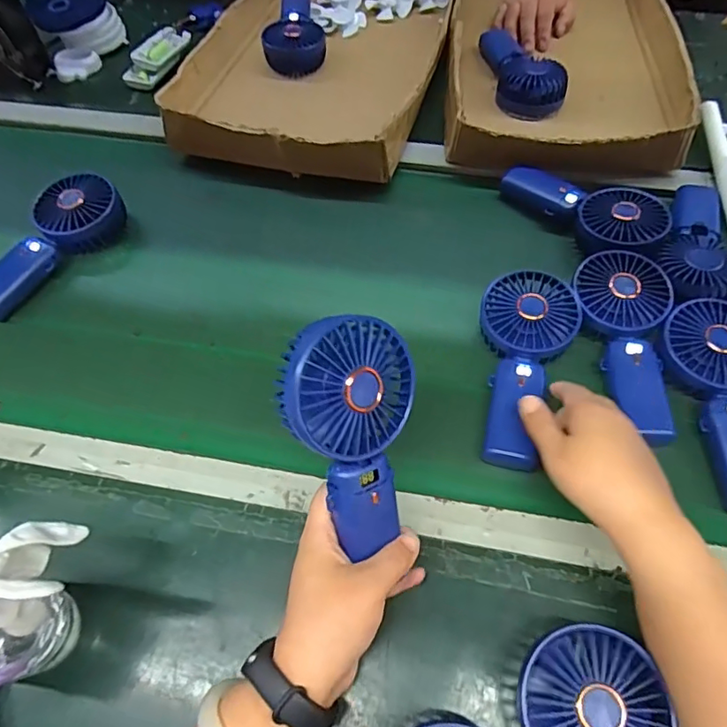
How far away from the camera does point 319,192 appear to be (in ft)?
2.14

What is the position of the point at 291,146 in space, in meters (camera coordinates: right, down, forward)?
(-0.081, -0.244, 0.598)

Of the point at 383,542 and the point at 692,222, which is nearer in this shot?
the point at 383,542

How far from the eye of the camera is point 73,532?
337 mm

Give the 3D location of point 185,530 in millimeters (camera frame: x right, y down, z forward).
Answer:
(-136, 128, 413)

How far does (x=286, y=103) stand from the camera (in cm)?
70.6

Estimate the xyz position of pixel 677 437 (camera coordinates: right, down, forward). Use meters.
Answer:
(0.270, 0.064, 0.450)

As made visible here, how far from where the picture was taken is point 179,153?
25.58 inches

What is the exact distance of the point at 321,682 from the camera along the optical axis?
0.983ft

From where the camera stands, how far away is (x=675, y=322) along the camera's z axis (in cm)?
45.8

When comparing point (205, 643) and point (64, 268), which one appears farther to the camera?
point (64, 268)

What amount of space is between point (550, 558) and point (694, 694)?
122 mm

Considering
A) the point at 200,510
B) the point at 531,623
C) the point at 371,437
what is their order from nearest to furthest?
the point at 371,437 < the point at 531,623 < the point at 200,510

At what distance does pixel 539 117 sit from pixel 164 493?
24.24 inches

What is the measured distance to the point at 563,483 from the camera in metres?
0.36

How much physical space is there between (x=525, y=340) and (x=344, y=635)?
281mm

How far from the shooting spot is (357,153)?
0.59 metres

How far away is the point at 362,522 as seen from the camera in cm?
34.1

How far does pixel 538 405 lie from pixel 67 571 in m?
0.37

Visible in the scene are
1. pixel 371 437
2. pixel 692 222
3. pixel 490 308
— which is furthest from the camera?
pixel 692 222

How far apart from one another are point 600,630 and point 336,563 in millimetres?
169

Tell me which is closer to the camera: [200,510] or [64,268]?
[200,510]

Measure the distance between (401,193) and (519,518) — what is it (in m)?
0.41
